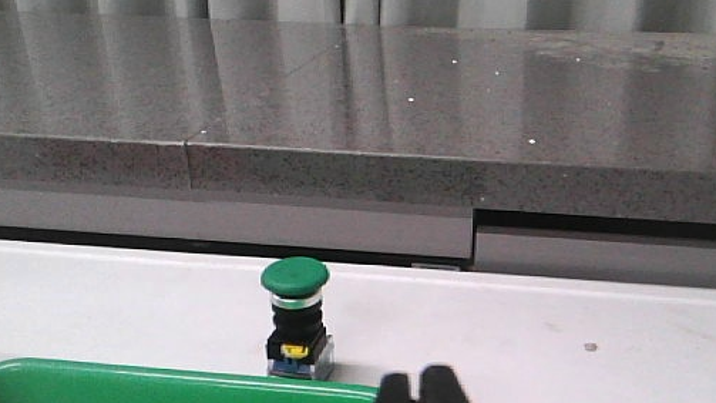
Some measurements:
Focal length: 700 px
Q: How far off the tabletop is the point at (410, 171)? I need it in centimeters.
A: 8.5 cm
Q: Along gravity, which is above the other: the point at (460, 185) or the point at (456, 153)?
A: the point at (456, 153)
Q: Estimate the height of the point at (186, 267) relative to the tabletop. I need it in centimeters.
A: 0.0 cm
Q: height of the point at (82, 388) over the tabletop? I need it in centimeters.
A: 2.0 cm
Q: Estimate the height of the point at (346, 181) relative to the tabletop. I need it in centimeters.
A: 7.3 cm
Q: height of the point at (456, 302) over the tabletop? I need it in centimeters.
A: 0.0 cm
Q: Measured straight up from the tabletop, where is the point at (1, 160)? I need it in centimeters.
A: 7.6 cm
